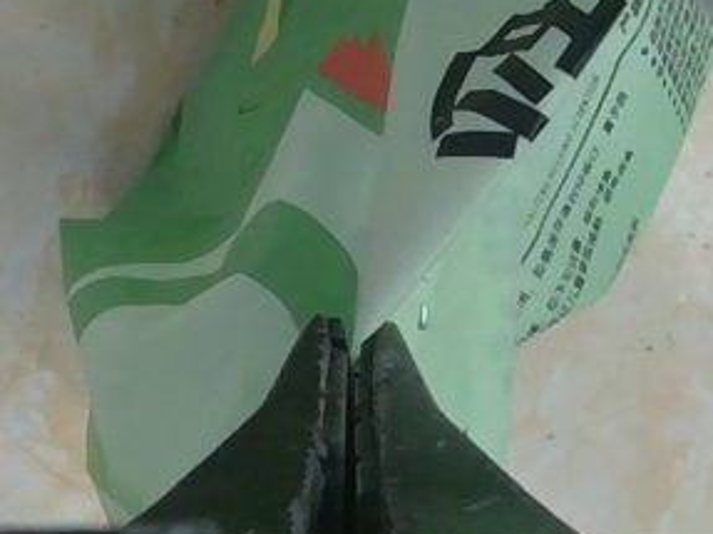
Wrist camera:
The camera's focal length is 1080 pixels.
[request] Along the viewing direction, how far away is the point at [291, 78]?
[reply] roughly 0.201 meters
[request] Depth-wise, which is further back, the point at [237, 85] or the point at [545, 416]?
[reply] the point at [545, 416]
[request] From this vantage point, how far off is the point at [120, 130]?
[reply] roughly 0.276 meters
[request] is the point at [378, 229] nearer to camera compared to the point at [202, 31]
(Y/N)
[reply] Y
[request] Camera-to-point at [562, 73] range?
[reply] roughly 0.145 meters
